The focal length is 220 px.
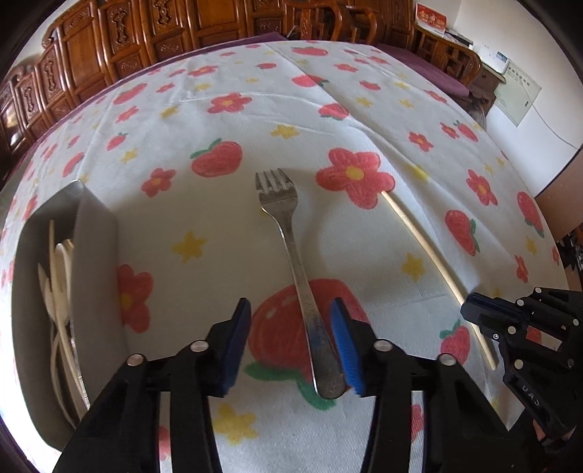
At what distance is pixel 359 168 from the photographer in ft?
0.611

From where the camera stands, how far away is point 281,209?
0.492 feet

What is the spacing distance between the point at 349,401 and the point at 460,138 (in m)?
0.359

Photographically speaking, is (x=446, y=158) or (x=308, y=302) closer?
(x=308, y=302)

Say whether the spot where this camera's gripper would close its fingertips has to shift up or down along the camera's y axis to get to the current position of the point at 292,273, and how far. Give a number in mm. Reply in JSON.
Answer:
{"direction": "up", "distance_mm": 18}

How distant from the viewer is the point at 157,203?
0.541 ft

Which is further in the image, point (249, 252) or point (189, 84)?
point (189, 84)

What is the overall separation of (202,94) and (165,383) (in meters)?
0.329

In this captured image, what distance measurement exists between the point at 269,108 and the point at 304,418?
0.949 ft

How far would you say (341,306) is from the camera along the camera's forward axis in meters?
0.103

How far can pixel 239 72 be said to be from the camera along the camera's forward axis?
27.4 centimetres

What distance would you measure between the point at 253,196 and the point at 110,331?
0.477 feet

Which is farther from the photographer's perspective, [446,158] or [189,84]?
[189,84]

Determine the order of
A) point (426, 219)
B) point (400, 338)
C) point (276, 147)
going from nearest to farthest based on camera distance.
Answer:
point (400, 338) → point (426, 219) → point (276, 147)

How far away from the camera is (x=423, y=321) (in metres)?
0.133

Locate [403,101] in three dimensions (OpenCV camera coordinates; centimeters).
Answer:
(17.3, -22.5, 25.8)

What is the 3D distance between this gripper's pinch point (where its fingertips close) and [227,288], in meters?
0.043

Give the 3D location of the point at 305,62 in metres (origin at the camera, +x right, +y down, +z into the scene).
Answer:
(0.026, -0.330, 0.298)

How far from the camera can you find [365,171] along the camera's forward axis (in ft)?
0.609

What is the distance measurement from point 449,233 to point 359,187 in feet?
0.304

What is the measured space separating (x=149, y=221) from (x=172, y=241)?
0.034 m

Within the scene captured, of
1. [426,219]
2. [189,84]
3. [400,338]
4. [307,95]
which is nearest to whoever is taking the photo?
[400,338]

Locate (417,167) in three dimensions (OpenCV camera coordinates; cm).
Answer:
(12.9, -8.2, 19.3)

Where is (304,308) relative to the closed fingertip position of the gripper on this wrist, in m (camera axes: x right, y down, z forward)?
(0.008, 0.002, 0.002)

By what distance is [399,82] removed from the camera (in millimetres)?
293

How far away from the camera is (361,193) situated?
17.5cm

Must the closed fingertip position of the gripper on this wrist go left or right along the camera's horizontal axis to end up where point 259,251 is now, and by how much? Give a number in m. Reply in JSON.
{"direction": "left", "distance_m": 0.021}
